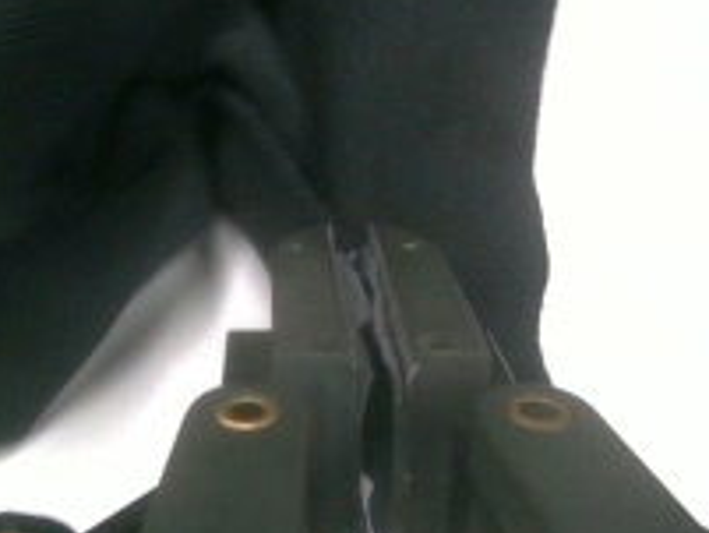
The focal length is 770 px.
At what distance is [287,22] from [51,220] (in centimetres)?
5.5

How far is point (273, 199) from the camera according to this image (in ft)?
0.431

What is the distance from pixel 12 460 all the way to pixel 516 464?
0.309 ft

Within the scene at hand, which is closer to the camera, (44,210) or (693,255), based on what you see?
(44,210)

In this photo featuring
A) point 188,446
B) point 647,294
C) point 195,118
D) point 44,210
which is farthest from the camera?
point 647,294

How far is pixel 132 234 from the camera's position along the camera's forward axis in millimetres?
126

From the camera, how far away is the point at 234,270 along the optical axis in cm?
14.2

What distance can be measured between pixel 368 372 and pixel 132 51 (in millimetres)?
57

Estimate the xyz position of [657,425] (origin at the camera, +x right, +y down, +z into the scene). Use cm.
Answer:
(5.3, 2.8, 14.2)

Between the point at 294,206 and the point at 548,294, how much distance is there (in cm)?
4.9

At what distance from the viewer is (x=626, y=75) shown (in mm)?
169

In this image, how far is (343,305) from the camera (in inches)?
3.51

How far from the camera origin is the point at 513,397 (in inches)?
2.99

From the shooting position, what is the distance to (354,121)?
127mm

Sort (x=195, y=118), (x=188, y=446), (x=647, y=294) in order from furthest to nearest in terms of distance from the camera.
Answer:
(x=647, y=294), (x=195, y=118), (x=188, y=446)

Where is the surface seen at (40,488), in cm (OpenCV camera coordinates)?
(-5.3, 3.7, 12.4)

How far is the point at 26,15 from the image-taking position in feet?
0.283

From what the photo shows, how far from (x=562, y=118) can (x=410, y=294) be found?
0.291ft

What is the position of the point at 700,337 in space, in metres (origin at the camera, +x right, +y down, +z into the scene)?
(0.064, 0.013, 0.150)

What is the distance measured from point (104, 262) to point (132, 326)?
0.059 ft

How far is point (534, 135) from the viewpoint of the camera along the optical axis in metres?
0.138

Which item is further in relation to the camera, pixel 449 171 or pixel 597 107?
pixel 597 107

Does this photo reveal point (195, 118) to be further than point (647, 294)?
No
